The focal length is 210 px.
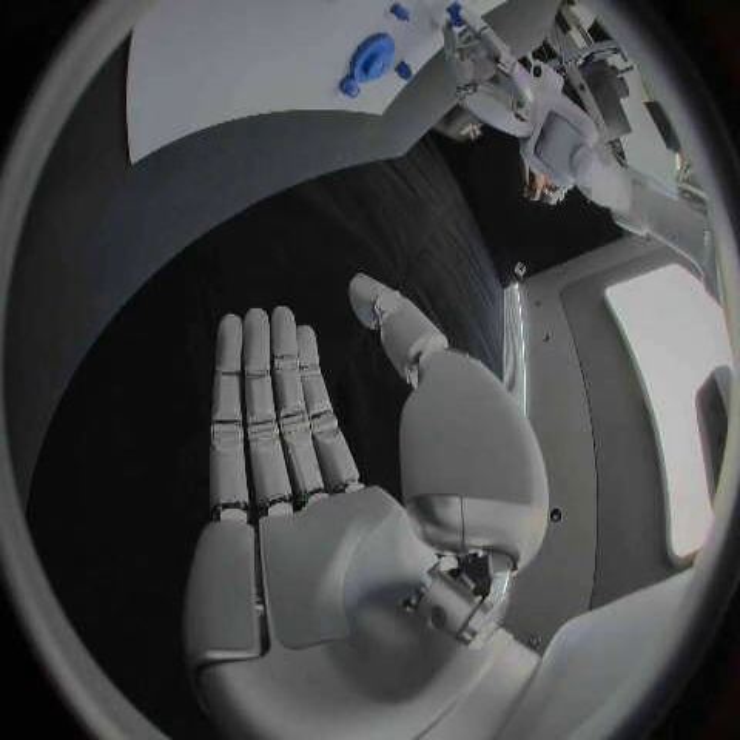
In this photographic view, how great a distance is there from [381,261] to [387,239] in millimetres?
166

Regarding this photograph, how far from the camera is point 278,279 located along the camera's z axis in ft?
1.876

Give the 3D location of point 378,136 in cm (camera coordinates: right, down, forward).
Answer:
(3.4, -43.4, 37.0)

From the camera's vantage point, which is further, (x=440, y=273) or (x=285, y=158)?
(x=440, y=273)

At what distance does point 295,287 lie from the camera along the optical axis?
2.006 feet

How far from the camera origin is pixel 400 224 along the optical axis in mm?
1178

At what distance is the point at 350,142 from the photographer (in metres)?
0.320

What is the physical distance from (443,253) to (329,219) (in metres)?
1.203

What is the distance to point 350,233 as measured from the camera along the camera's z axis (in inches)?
33.39

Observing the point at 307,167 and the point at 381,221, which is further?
the point at 381,221

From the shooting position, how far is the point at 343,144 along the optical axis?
12.07 inches

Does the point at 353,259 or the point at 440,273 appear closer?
the point at 353,259

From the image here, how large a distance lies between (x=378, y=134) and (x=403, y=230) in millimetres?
890

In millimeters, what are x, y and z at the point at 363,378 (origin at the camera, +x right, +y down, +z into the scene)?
(-2, 25, 733)

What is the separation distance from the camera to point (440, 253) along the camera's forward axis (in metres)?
1.544

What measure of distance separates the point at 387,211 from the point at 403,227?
145 mm

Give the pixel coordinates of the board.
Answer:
(233, 63)

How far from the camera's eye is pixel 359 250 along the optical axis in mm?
868
